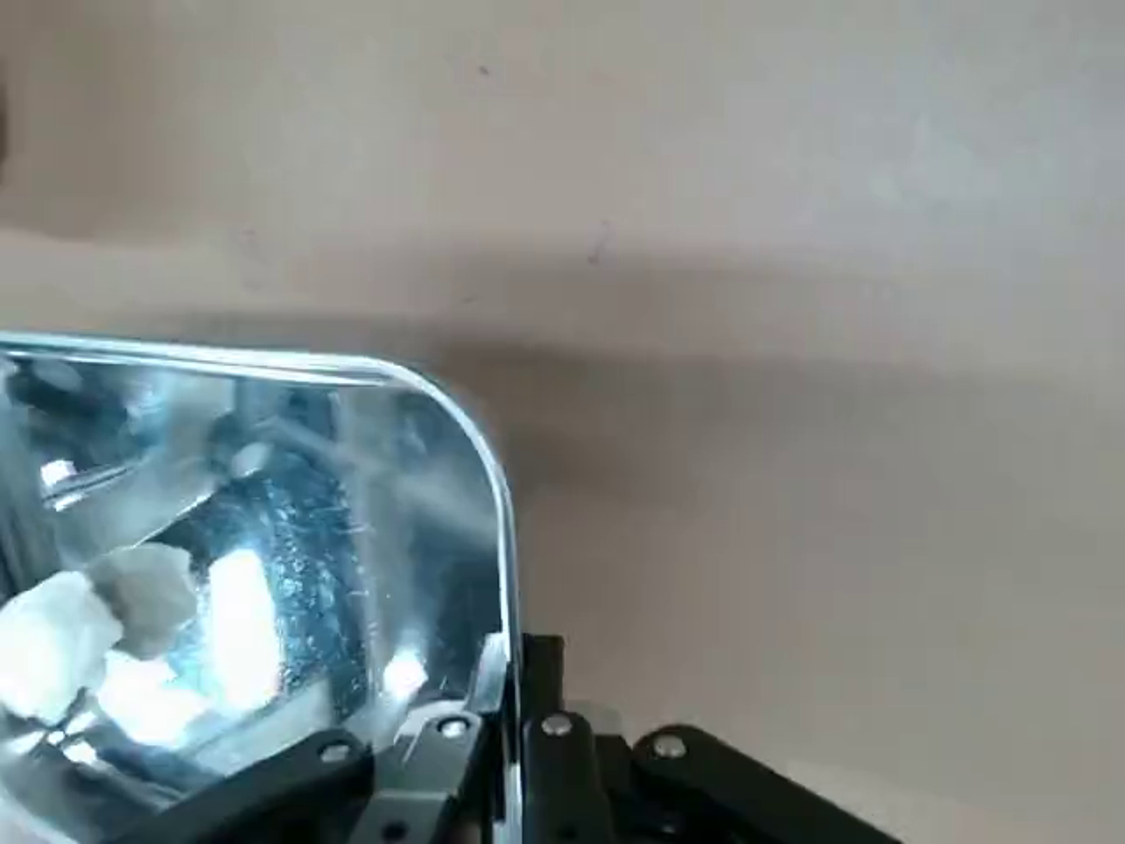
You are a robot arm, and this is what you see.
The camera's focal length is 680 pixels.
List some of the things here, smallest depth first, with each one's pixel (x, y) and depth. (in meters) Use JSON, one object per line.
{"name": "white cotton ball", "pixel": [150, 588], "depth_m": 0.189}
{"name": "white cotton ball", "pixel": [57, 635], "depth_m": 0.192}

